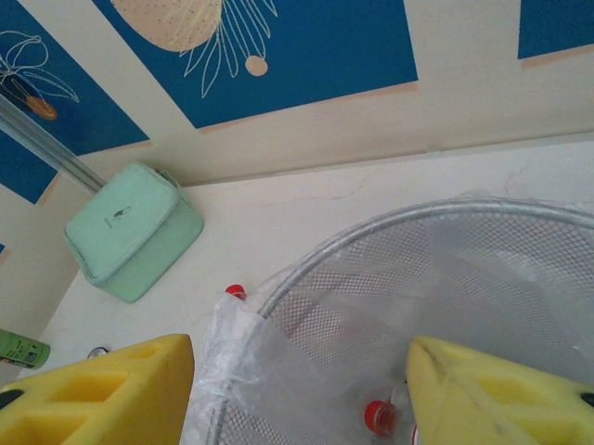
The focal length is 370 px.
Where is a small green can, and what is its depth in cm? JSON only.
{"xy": [18, 349], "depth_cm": 65.9}
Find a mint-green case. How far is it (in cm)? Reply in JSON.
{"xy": [131, 233], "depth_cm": 67.0}
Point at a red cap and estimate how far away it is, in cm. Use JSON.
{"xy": [376, 416], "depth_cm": 35.5}
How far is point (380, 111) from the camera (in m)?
0.582
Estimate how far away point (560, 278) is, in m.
0.210
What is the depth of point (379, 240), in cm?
23.2
